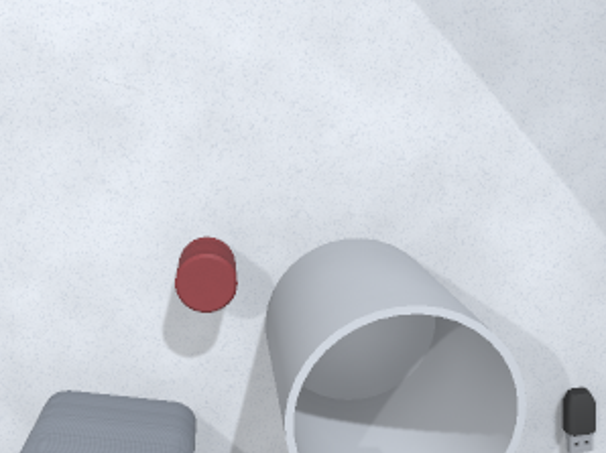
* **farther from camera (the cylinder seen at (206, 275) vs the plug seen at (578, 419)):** The plug
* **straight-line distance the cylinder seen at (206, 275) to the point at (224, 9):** 11.4 centimeters
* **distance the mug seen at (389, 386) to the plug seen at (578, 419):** 9.7 centimeters
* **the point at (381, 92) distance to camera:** 28.8 centimeters
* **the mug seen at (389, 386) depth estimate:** 31.8 centimeters
